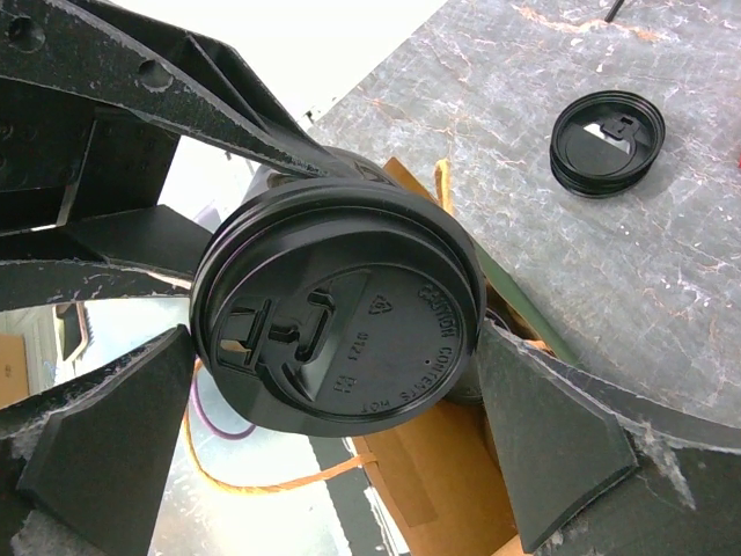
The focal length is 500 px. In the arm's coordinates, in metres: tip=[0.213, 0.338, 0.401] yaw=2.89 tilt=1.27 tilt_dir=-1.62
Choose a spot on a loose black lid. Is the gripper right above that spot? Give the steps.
Loose black lid: pixel (606, 141)
Where the gripper would land: (333, 335)
Offset right in the picture ≈ 0.077 m
Offset up in the picture ≈ 0.239 m
Picture right, in the arm's axes = (cos(yaw), sin(yaw)) = (cos(2.89), sin(2.89)) = (-0.969, 0.249)
Picture up, in the arm's axes = (-sin(yaw), cos(yaw)) = (-0.249, -0.969)
Move = offset right × picture right + offset up × picture up = 0.077 × (-0.969, 0.249) + 0.239 × (-0.249, -0.969) = (-0.134, -0.212) m
Target = tip + move = (0.213, 0.338) + (-0.134, -0.212) = (0.079, 0.126) m
Distance to move = √((-0.134)² + (-0.212)²) = 0.251 m
Lined up (within 0.02 m)? 0.251 ≥ 0.02, so no
